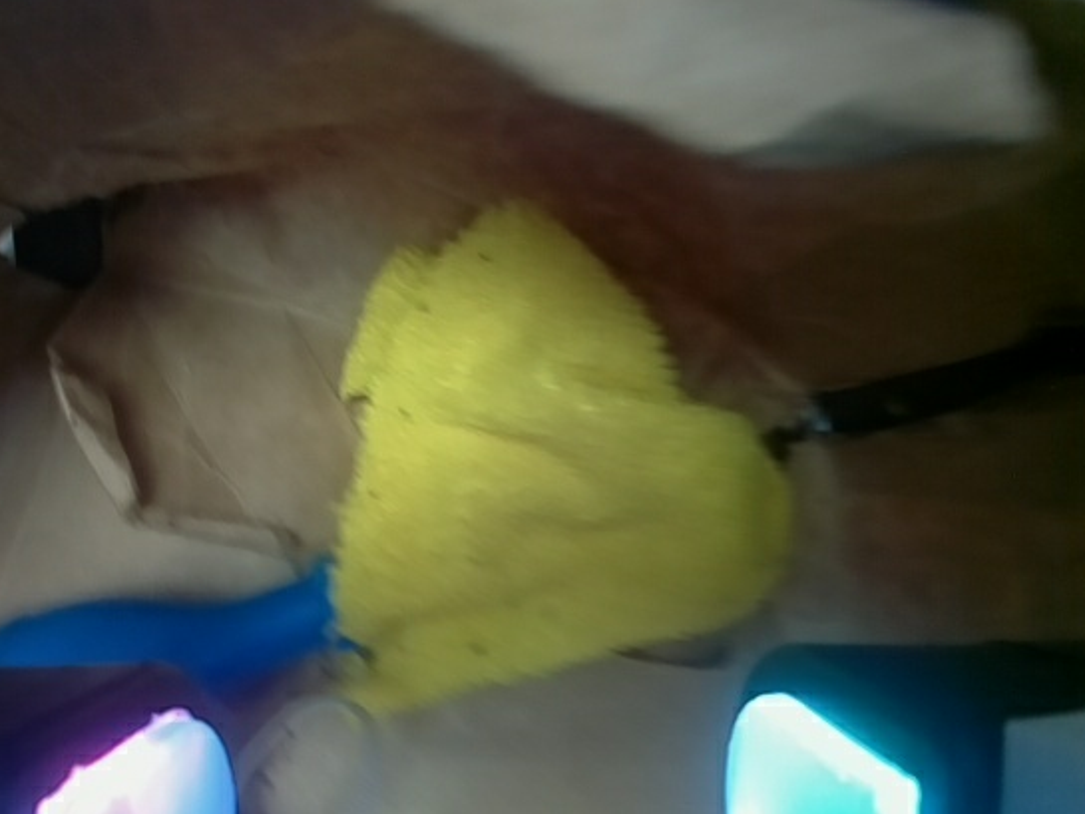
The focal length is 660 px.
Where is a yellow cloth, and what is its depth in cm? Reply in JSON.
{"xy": [538, 480], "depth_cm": 10.2}
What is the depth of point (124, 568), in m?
0.13
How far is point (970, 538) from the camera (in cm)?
10.2
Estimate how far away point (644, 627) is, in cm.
11.1
